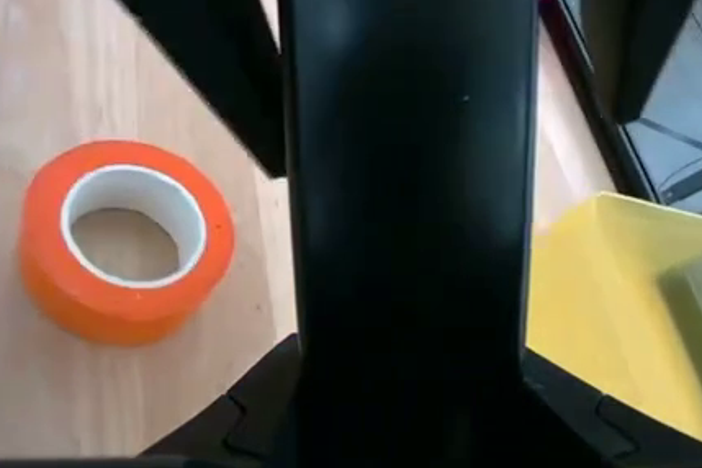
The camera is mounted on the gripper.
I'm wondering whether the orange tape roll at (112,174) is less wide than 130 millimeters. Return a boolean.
True
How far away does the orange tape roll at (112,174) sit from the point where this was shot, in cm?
It's about 16.6 centimeters away.
